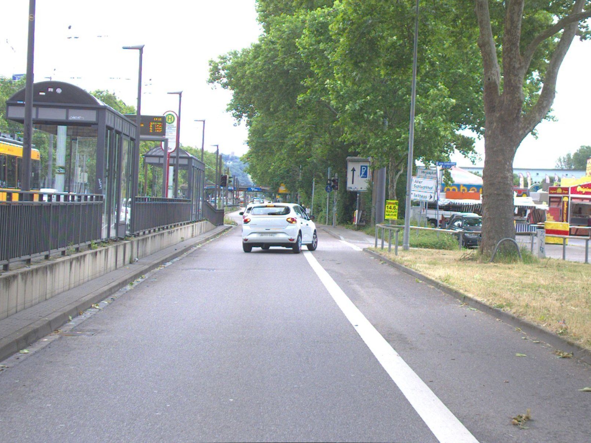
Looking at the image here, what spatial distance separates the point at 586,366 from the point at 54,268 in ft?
24.7

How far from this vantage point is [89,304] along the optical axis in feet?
54.9

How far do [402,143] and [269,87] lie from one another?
59.7 feet

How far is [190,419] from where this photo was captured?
869cm

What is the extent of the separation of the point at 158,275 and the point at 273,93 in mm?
49427

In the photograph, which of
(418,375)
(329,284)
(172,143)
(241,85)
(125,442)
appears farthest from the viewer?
(241,85)

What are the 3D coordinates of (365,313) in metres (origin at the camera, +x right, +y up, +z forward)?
(0.96, -1.26, 17.43)

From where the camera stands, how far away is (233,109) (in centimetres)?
7621

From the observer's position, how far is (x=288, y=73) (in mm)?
72374

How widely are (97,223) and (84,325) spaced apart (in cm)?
615

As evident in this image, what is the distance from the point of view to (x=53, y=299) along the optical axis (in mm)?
16672

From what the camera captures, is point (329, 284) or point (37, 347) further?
point (329, 284)

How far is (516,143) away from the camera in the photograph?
33.7 m

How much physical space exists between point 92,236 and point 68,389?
37.2 feet

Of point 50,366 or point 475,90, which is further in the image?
point 475,90

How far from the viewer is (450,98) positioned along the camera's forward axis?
184 feet

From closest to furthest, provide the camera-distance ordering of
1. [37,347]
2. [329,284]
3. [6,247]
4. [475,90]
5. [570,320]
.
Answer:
[37,347] < [6,247] < [570,320] < [329,284] < [475,90]

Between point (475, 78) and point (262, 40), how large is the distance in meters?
23.8

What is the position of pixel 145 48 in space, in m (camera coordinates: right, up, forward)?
(-3.66, 4.20, 30.88)

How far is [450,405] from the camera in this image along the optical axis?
9640 mm

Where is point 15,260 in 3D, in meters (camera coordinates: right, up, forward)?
(-3.26, -0.45, 14.75)

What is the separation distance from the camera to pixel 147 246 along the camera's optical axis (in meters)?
28.2

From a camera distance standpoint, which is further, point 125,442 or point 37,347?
point 37,347
